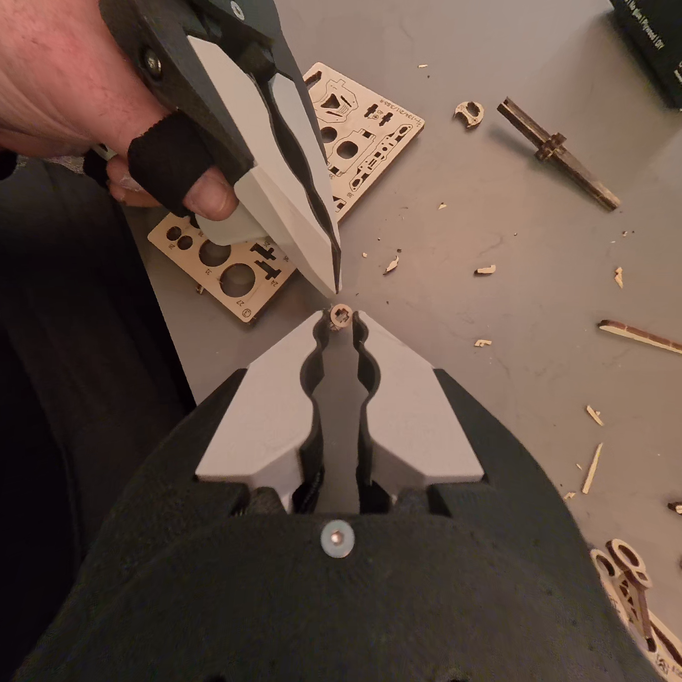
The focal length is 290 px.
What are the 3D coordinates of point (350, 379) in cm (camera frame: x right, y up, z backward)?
(0.6, -2.2, -16.3)

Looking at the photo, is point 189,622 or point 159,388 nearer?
point 189,622

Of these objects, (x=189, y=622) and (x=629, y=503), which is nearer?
(x=189, y=622)

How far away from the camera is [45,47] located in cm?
9.6

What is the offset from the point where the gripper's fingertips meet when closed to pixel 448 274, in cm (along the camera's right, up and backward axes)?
(6.3, 2.5, -1.7)

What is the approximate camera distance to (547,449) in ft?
0.493

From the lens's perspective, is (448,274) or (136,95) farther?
(448,274)

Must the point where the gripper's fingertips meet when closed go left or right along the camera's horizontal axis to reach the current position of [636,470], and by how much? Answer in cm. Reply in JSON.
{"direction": "right", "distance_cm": 15.0}

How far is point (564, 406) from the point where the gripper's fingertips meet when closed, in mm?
129

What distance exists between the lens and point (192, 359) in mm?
169

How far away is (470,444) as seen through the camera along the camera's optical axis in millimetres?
70

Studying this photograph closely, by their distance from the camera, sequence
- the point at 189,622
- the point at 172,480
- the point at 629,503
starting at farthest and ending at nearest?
the point at 629,503 → the point at 172,480 → the point at 189,622

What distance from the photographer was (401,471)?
2.62 inches

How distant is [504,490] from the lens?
61 mm

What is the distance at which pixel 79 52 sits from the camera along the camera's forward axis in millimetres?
97

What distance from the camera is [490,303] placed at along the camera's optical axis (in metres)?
0.165

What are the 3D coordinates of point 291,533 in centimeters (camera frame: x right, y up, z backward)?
(-0.9, -3.4, -5.0)

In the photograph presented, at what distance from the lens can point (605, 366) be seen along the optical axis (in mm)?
156

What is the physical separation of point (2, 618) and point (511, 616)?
9.39 inches

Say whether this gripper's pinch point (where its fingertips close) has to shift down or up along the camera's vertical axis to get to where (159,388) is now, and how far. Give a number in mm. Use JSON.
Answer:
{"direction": "down", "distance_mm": 44}

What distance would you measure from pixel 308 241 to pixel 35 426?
0.199 m

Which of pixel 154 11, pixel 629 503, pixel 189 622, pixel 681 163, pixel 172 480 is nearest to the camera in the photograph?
pixel 189 622

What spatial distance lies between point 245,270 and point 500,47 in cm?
22.8

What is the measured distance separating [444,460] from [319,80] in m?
0.244

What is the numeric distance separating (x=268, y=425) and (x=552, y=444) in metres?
0.154

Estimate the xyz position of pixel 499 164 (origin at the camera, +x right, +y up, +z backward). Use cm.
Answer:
(10.0, 11.0, -17.9)

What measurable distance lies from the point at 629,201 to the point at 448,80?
136mm
